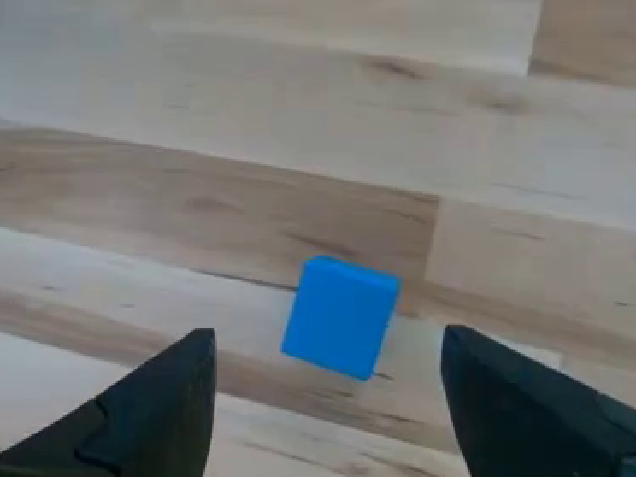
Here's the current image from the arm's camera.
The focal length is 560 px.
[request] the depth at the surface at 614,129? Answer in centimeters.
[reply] Estimated at 18.8 cm.
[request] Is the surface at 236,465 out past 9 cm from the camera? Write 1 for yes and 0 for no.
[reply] 1
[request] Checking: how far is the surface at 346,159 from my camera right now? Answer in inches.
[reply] It's 7.9 in away.
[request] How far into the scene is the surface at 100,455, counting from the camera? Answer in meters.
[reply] Around 0.059 m.
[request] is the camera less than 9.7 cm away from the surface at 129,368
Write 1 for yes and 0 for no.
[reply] 0
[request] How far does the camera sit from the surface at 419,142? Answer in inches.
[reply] Somewhere near 7.8 in.
